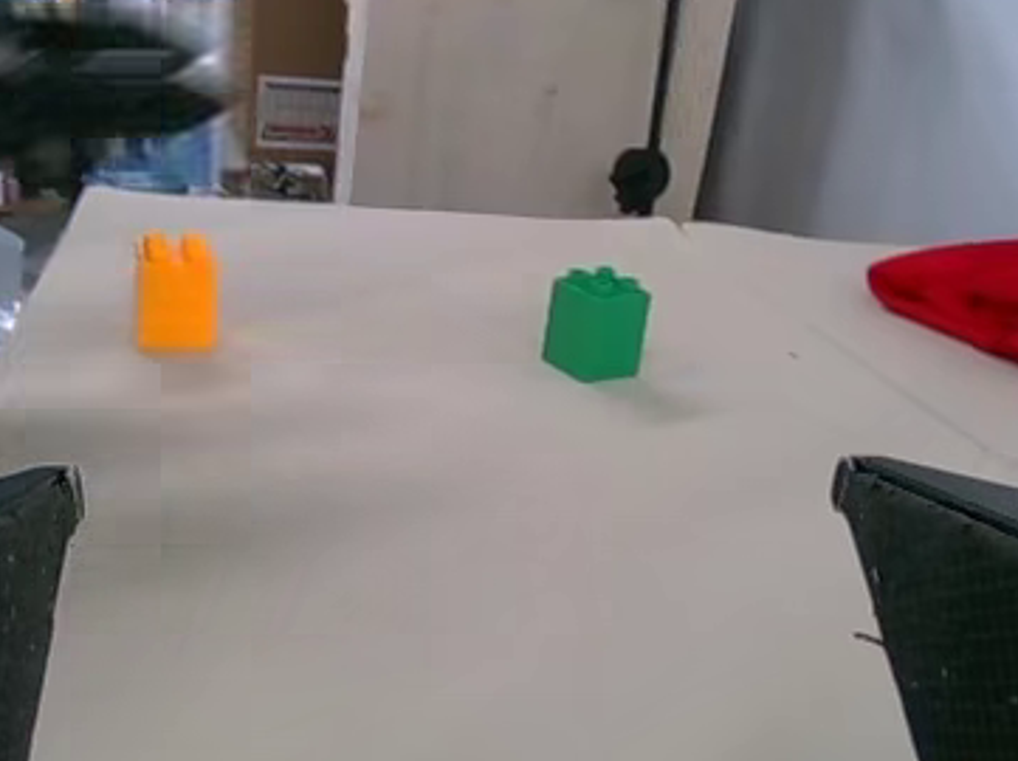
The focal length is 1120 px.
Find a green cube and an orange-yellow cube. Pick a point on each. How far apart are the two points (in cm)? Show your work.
Green cube: at (590, 331), depth ≈ 48.2 cm
Orange-yellow cube: at (179, 280), depth ≈ 46.4 cm
Gap across the image ≈ 17.5 cm
Depth gap = 48.2 - 46.4 = 1.8 cm
Total distance = sqrt(gap across the image^2 + depth gap^2) = sqrt(17.5^2 + 1.8^2) = 17.6 cm
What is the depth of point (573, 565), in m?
0.333
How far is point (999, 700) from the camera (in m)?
0.078
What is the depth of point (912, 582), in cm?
9.2
